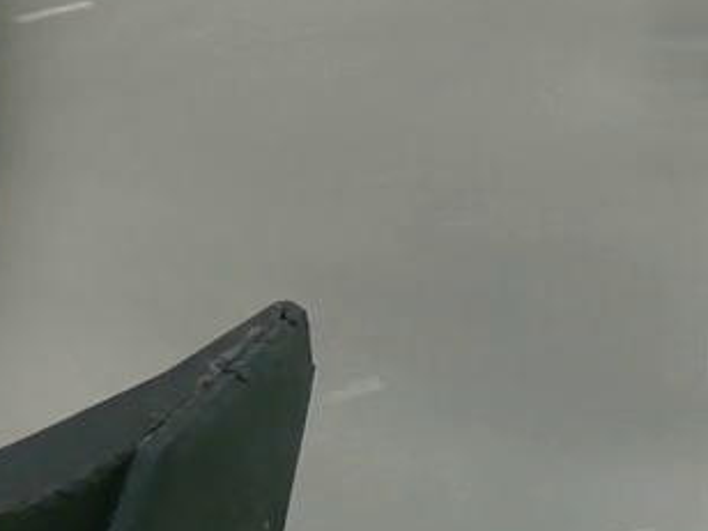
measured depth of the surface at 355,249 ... 27.4 cm
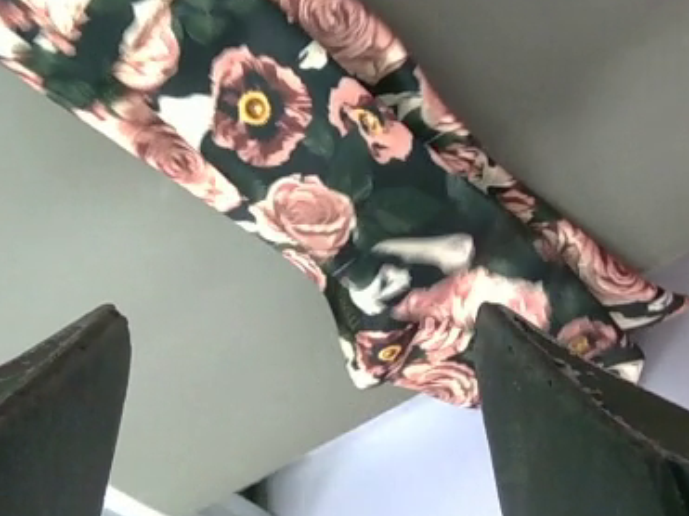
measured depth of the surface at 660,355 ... 25.5 cm
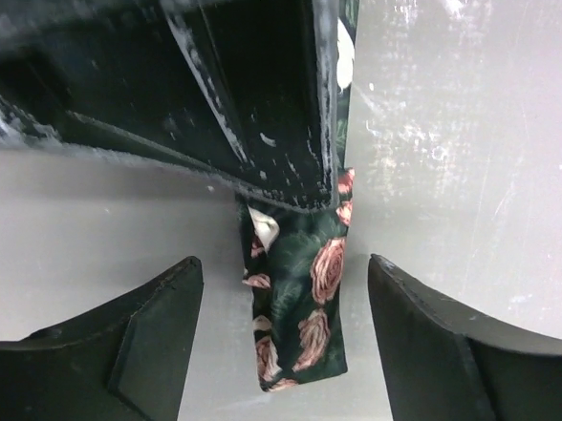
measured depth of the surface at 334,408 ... 17.4 cm
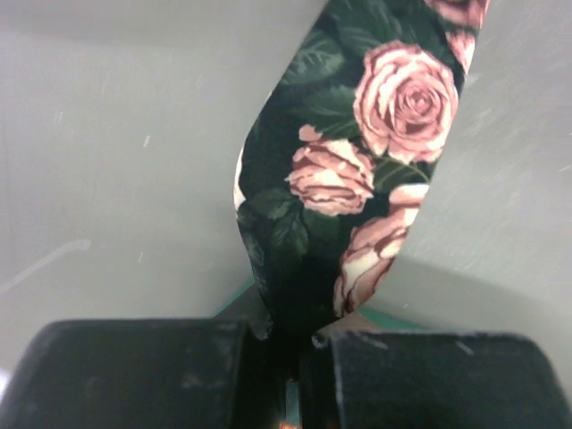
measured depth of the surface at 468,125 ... 20.8 cm
